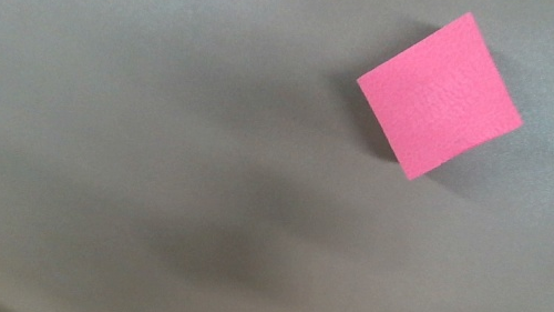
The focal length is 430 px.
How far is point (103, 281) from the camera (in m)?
0.363
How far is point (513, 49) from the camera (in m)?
0.247
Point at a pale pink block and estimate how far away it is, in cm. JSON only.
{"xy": [439, 99], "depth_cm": 20.9}
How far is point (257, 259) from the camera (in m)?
0.321
